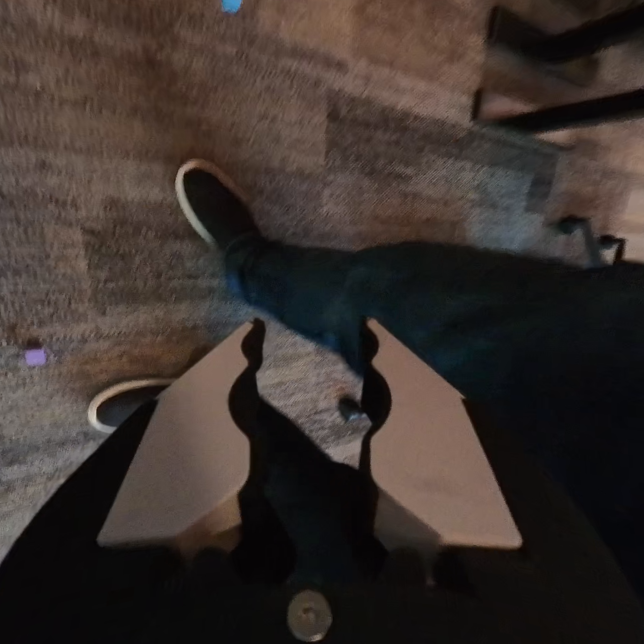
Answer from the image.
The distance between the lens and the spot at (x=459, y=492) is 6.7 cm.
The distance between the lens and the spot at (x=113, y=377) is 73.5 cm.
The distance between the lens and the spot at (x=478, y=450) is 7.7 cm.
